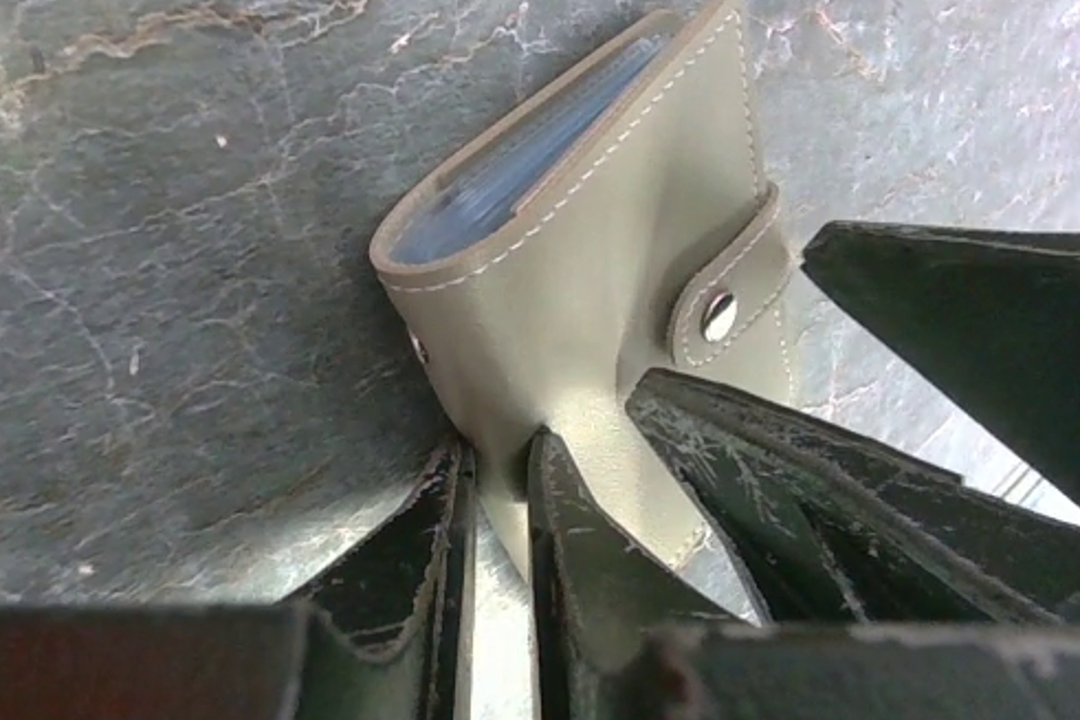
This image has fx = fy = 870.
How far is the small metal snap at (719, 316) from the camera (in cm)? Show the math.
Physical size ≈ 1.0 cm
Endpoints: (711, 343), (728, 290)
Apparent size = √((728 − 711)² + (343 − 290)²) = 56 px
Distance from the camera = focal length × physical size ÷ apparent size = 870 × 1.0 ÷ 56 = 15.5 cm
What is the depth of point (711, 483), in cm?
14.2
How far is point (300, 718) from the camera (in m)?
0.041
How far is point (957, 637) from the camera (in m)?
0.033
